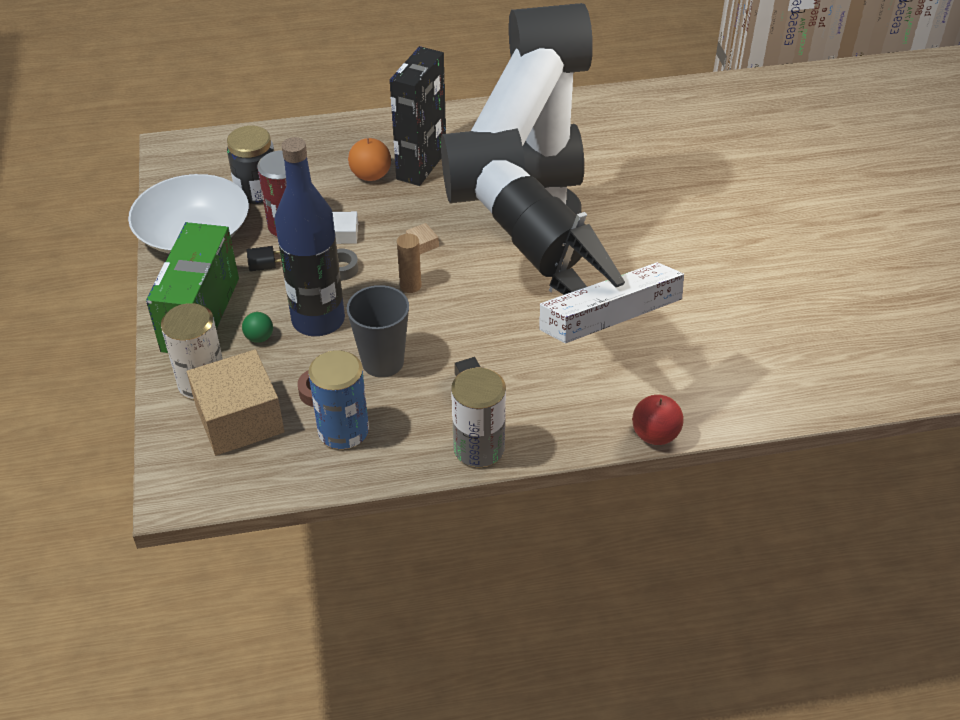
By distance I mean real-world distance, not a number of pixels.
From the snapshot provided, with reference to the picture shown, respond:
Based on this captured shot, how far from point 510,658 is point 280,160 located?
36.96 inches

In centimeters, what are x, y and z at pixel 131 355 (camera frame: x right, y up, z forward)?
(-74.8, 1.0, 260.0)

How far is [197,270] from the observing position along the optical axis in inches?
64.50

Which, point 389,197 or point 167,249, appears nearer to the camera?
point 167,249

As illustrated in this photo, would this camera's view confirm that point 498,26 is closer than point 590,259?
No

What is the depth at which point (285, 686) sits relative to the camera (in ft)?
6.774

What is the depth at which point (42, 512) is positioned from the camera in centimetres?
231.7

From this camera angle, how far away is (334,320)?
1686 millimetres

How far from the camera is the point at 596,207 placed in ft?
6.179

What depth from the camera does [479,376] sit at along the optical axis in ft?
4.837

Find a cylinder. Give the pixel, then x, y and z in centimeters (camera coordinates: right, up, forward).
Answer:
[409,263], at (-10.0, 13.6, 171.1)

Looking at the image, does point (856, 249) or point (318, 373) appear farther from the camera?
point (856, 249)

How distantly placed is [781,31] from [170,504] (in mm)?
1529

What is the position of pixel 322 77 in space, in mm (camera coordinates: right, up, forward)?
(-431, 774, 3319)

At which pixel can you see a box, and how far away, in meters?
(418, 114), 1.828 meters

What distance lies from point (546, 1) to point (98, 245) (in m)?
1.540

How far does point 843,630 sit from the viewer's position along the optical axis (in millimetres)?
2135

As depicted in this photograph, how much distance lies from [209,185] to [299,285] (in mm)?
349

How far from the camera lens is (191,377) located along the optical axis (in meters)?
1.547
